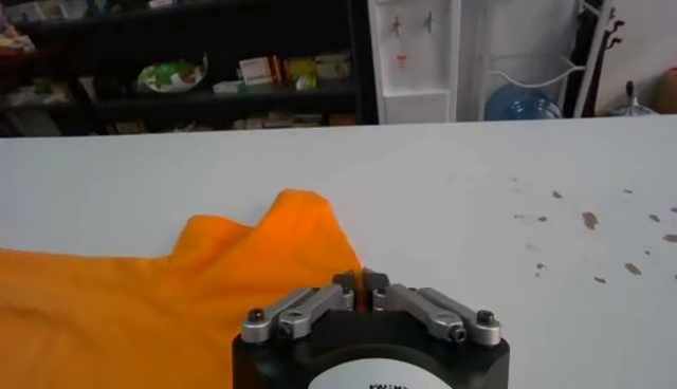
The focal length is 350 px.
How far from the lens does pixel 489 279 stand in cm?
21.3

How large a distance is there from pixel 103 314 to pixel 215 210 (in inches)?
4.51

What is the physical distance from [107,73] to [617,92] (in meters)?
2.52

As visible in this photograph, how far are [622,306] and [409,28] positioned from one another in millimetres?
1186

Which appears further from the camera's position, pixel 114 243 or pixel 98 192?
pixel 98 192

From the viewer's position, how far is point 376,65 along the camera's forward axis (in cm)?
126.8

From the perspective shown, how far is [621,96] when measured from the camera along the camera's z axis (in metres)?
1.52

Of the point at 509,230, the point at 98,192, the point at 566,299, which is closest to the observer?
the point at 566,299

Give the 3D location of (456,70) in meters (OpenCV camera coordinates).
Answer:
(0.411, -0.454, 1.246)

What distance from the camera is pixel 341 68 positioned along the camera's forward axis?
5.105 ft

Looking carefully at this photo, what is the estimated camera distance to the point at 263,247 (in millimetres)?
250

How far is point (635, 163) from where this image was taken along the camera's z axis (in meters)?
0.28

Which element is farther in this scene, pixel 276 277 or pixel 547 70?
pixel 547 70

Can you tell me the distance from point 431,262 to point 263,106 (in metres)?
1.75

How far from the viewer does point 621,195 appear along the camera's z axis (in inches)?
9.91

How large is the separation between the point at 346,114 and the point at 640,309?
1.64m

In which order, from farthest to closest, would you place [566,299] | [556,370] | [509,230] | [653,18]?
1. [653,18]
2. [509,230]
3. [566,299]
4. [556,370]

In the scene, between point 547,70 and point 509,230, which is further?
point 547,70

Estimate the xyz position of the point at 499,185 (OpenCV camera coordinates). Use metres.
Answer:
(0.128, -0.009, 0.281)

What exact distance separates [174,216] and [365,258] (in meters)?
0.19

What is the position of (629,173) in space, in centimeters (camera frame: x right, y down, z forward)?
(22.5, -1.7, 26.9)

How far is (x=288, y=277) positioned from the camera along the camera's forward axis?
10.14 inches

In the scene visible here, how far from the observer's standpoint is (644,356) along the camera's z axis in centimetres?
16.6
